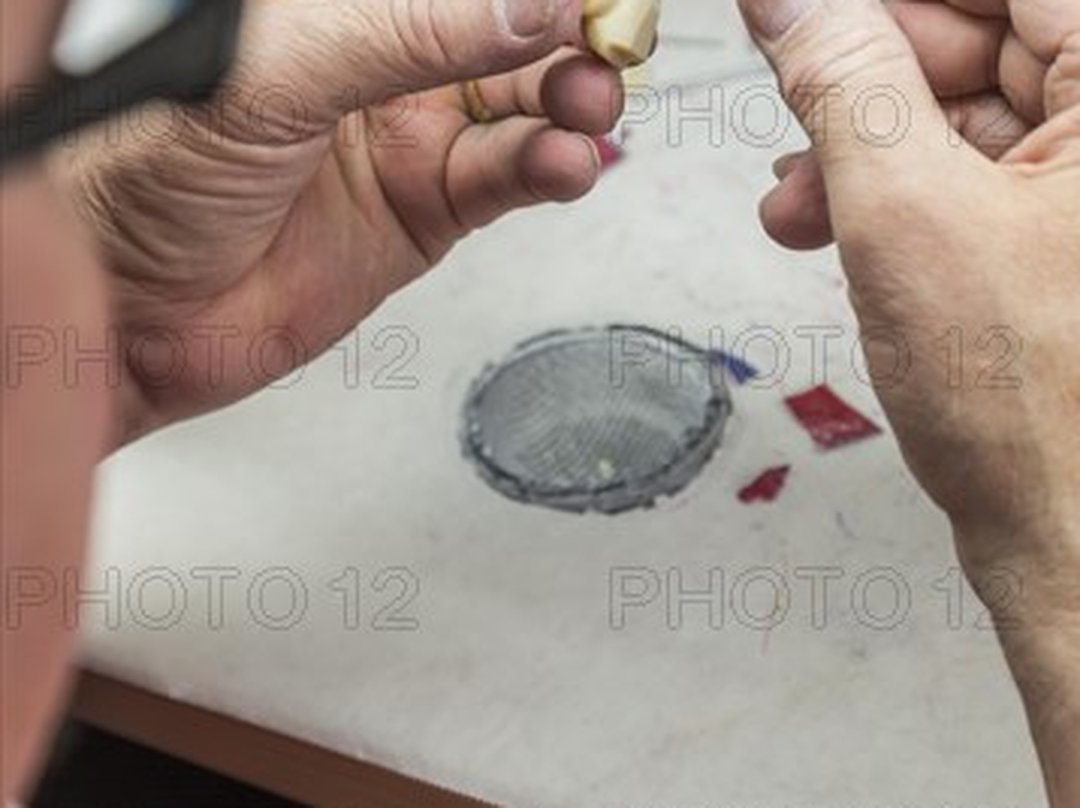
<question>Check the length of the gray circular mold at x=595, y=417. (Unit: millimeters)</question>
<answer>Roughly 69 millimeters</answer>
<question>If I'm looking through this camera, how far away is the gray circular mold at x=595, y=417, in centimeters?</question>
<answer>Roughly 80 centimeters</answer>
